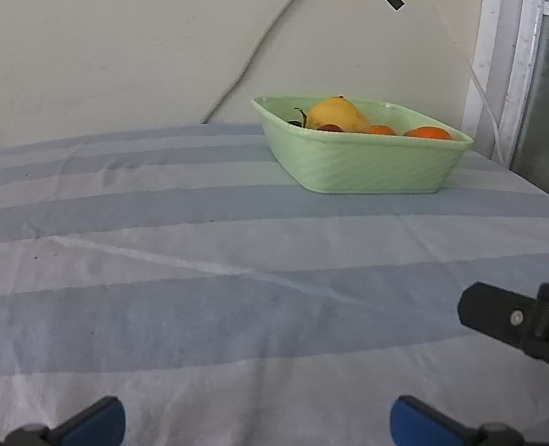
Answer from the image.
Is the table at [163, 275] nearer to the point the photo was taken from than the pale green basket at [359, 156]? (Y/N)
Y.

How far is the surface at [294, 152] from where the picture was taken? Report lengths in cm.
Looks like 32.7 centimetres.

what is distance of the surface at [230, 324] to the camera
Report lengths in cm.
About 19.7 centimetres from the camera.

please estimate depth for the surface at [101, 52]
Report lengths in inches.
Looks like 19.0 inches.

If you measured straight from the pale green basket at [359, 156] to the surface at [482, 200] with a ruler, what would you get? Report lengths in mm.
Just about 138 millimetres.

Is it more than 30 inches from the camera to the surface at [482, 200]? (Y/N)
N.

